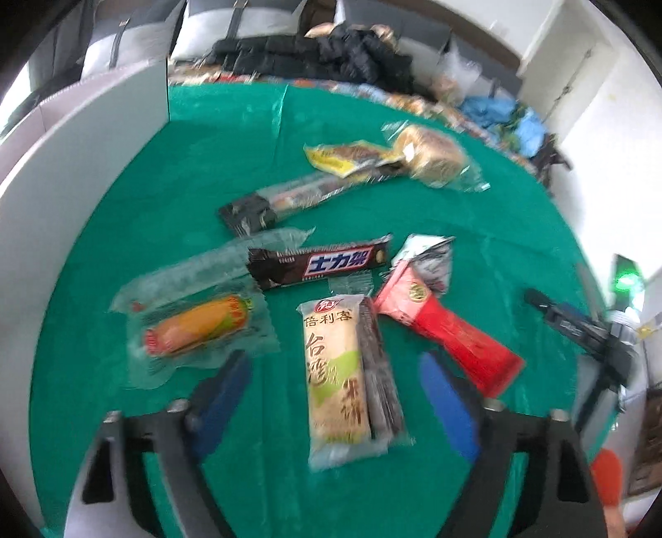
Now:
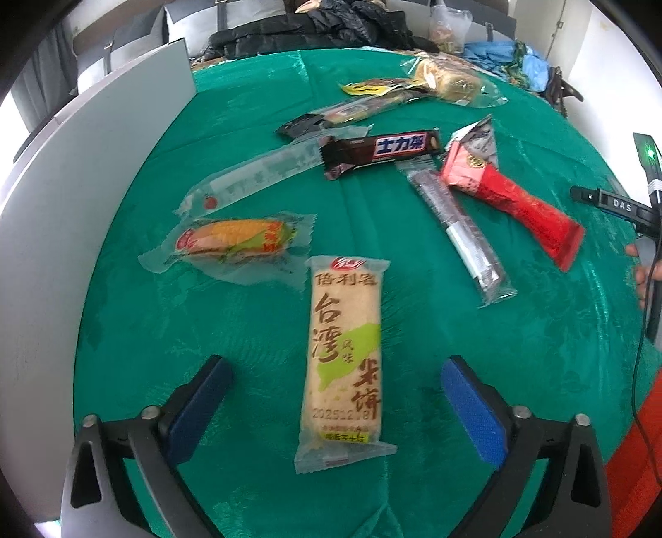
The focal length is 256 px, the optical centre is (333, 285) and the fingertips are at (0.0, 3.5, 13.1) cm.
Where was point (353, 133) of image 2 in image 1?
[287, 246]
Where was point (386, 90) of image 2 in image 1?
[351, 169]
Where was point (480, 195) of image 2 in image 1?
[412, 327]
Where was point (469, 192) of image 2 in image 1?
[401, 323]
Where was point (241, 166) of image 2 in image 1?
[168, 269]
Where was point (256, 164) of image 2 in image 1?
[182, 268]
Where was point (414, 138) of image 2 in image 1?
[356, 255]
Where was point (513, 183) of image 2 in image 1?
[453, 320]
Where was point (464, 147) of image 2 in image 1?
[411, 269]
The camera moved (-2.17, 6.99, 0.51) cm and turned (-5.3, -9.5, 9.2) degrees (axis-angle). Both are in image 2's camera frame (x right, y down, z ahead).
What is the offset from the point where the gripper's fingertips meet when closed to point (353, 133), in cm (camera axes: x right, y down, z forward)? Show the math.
In image 1: (287, 246)
Lens distortion: too large to triangulate
Depth by eye ≈ 16.7 cm
Right of the camera ≈ 1.5 cm
Down from the camera ≈ -11.3 cm
From the fingertips = (right, down, depth) - fingertips = (1.5, -11.3, 16.7) - (0.0, 3.5, 13.1) = (1.5, -14.8, 3.6) cm
Between the fingers? no
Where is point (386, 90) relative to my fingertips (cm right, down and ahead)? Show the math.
In image 1: (351, 169)
Lens distortion: too large to triangulate
Depth by eye ≈ 21.0 cm
Right of the camera ≈ 5.6 cm
Down from the camera ≈ -20.7 cm
From the fingertips = (right, down, depth) - fingertips = (5.6, -20.7, 21.0) - (0.0, 3.5, 13.1) = (5.6, -24.2, 7.9) cm
Between the fingers? no
